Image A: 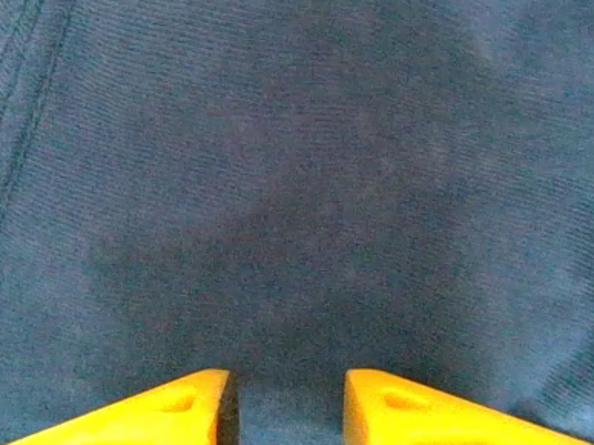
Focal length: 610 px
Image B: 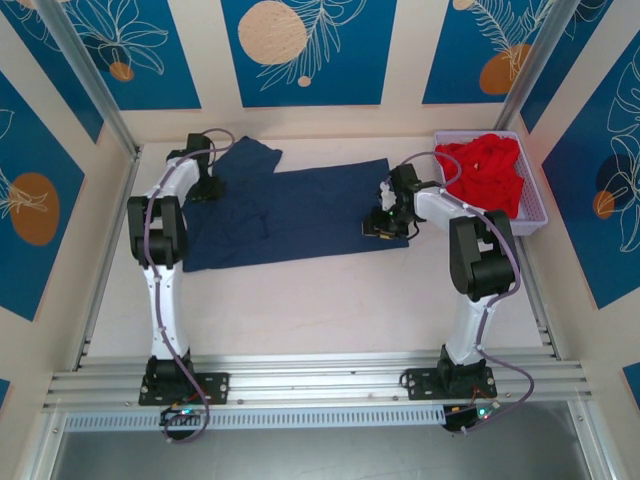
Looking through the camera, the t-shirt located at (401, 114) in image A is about 8.4cm away.
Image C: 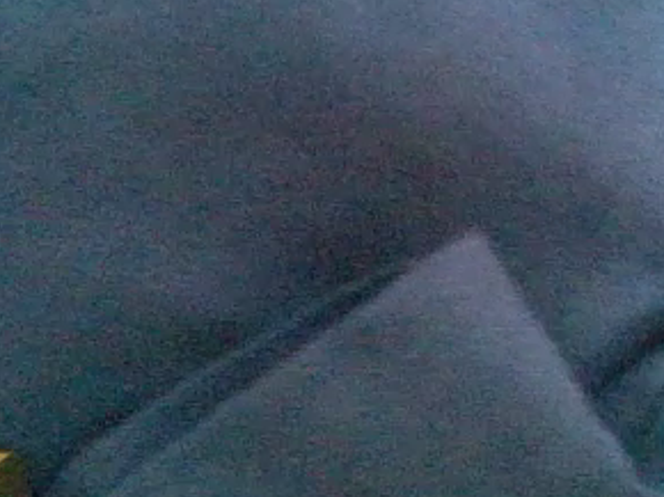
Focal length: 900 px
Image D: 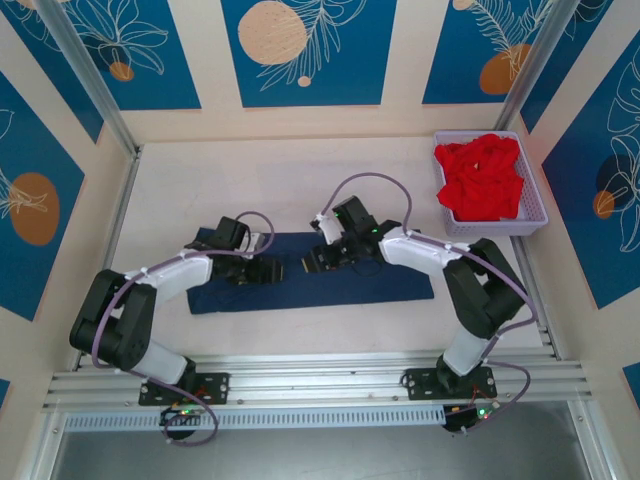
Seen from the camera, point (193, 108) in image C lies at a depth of 8.9cm.
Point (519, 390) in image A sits 9.2cm from the camera.
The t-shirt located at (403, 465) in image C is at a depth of 9.2cm.
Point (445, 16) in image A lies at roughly 8.1cm from the camera.
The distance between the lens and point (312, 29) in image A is 8.2cm.
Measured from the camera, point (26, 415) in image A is 9.9cm away.
